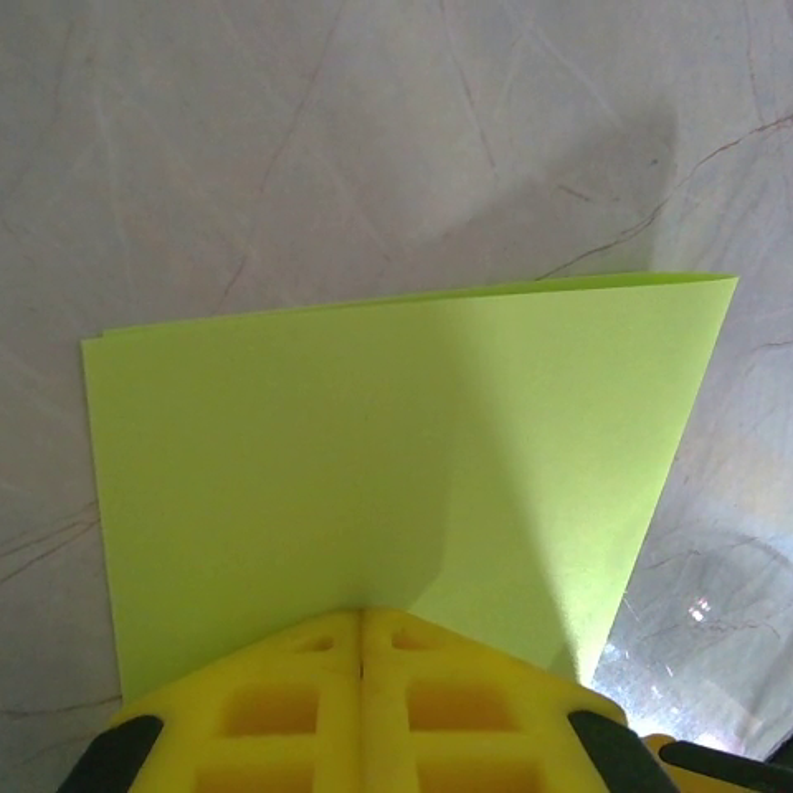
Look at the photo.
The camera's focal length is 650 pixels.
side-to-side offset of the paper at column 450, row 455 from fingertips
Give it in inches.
0.5 inches to the right
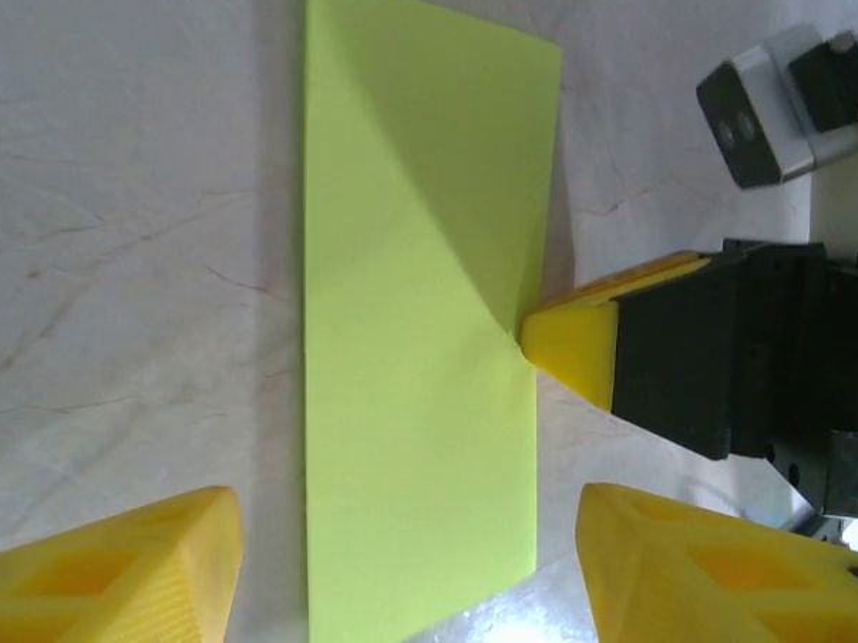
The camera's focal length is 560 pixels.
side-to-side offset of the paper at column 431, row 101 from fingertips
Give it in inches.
0.3 inches to the right
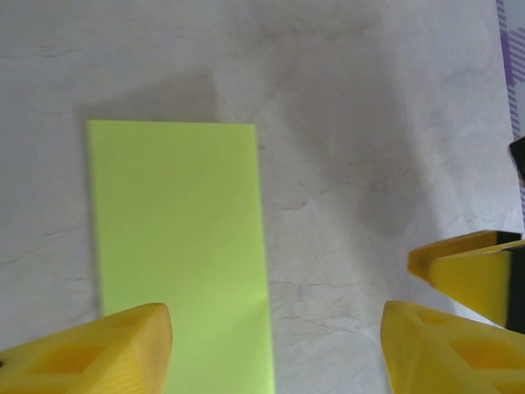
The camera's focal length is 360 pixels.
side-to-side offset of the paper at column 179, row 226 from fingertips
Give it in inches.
2.1 inches to the left
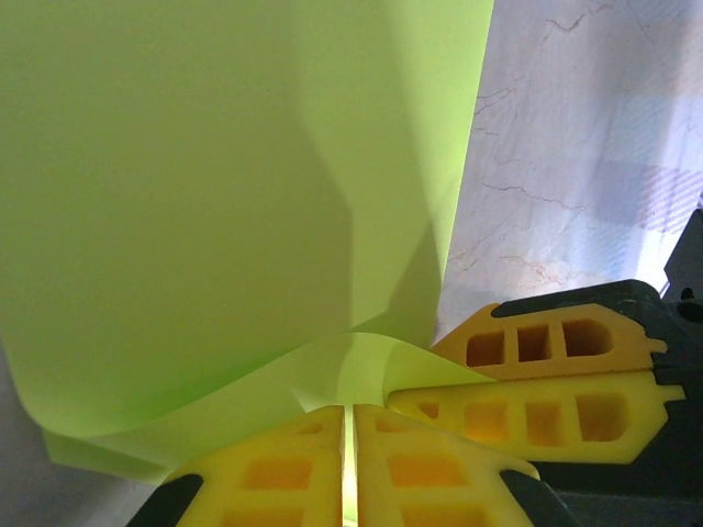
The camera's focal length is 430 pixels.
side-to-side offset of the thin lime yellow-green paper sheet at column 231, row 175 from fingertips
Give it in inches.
0.7 inches to the left
